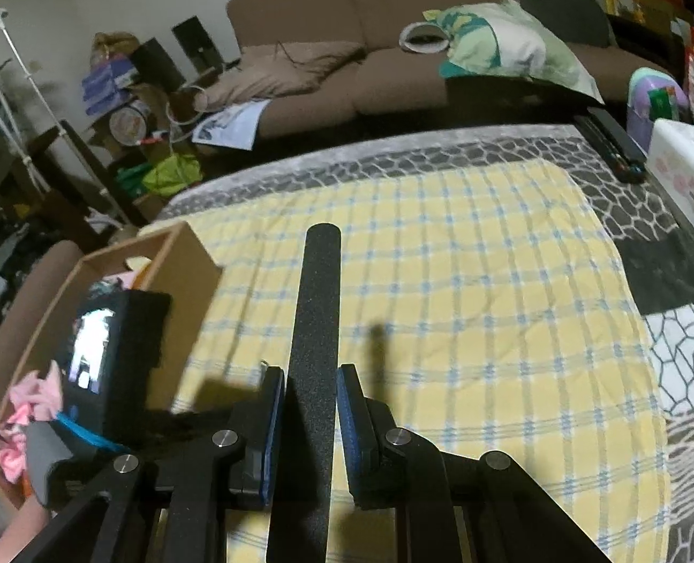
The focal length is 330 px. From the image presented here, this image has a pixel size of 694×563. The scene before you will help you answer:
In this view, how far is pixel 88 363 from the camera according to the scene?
0.116m

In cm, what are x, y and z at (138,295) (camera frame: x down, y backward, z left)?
(0.6, -12.7, 9.3)

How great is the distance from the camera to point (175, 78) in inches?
55.90

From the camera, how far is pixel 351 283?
322 millimetres

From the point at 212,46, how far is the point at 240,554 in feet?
6.405

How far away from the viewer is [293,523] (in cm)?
8.3

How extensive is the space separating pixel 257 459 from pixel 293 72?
42.88 inches

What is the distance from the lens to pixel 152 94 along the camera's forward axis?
1310 millimetres

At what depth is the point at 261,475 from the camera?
0.068 metres

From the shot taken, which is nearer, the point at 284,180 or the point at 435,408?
the point at 435,408

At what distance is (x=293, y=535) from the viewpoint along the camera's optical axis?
0.080 meters

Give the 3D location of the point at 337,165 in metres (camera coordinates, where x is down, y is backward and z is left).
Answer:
(-0.182, -0.497, 0.013)

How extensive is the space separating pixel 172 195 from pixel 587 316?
147.7cm

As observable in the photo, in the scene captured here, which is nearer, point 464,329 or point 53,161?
point 464,329

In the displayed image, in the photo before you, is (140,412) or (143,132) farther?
(143,132)

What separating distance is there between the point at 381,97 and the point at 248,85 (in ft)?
1.492

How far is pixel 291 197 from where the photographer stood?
45.6 centimetres

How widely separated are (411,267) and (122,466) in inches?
11.27

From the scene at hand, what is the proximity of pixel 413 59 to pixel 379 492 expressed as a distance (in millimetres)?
1122

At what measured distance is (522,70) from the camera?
0.644 meters

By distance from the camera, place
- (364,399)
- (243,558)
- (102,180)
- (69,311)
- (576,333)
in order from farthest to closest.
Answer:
(102,180) → (69,311) → (576,333) → (243,558) → (364,399)

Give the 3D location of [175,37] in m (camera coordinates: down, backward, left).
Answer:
(-1.292, -1.193, 0.840)

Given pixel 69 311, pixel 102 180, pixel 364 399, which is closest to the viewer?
pixel 364 399
